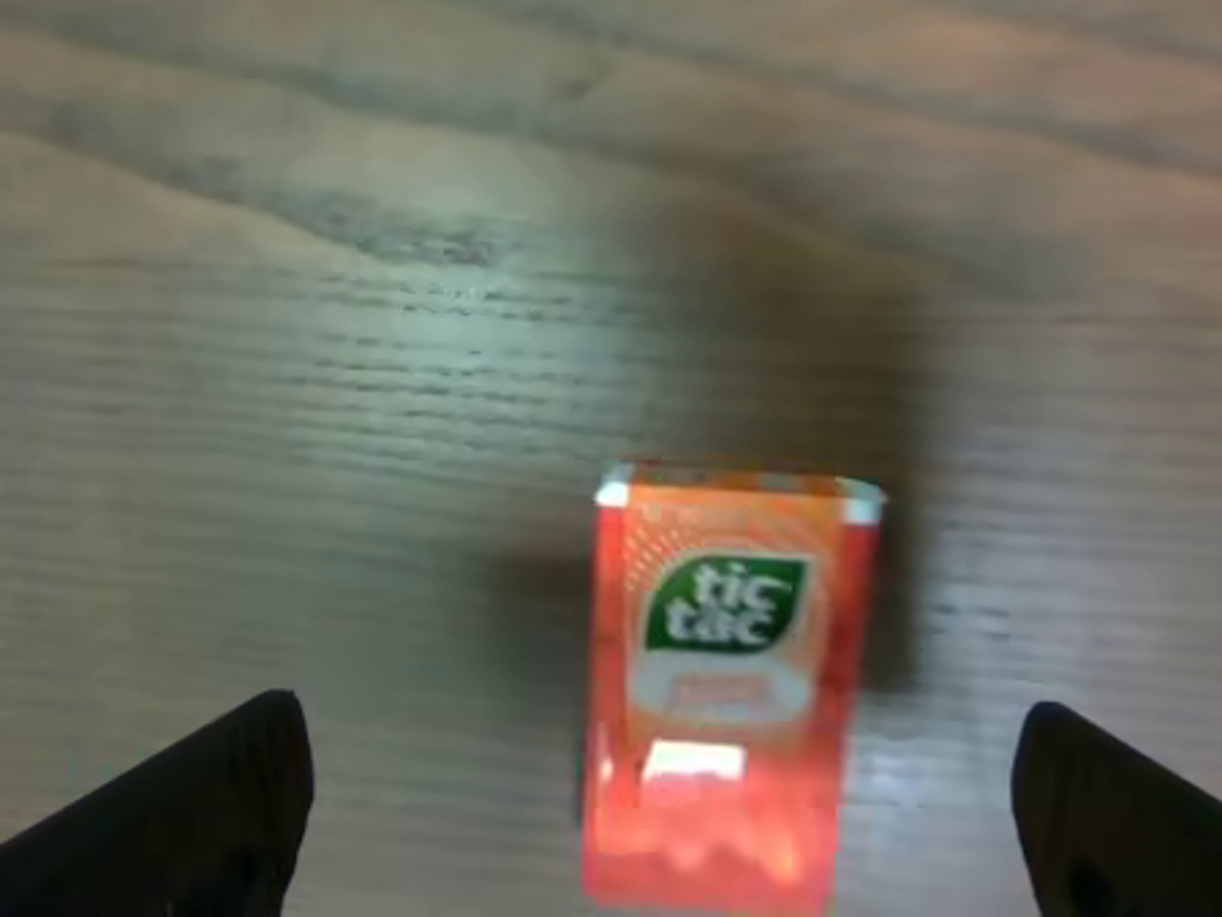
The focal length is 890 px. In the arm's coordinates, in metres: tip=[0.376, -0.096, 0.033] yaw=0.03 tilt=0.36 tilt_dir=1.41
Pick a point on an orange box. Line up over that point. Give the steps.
Orange box: at (730, 687)
Where the gripper would land: (643, 666)
Offset right in the picture ≈ 0.012 m
Offset up in the picture ≈ -0.002 m
Picture right, in the arm's axes = (cos(yaw), sin(yaw)) = (cos(0.03), sin(0.03)) = (1.000, 0.030)
Picture up, in the arm's axes = (-sin(yaw), cos(yaw)) = (-0.030, 1.000)
Move = offset right × picture right + offset up × picture up = 0.012 × (1.000, 0.030) + (-0.002) × (-0.030, 1.000) = (0.012, -0.002) m
Goal = tip + move = (0.376, -0.096) + (0.012, -0.002) = (0.388, -0.098) m
Distance to move = √(0.012² + (-0.002)²) = 0.012 m
Lined up to begin with (within 0.02 m)? 0.012 < 0.02, so yes
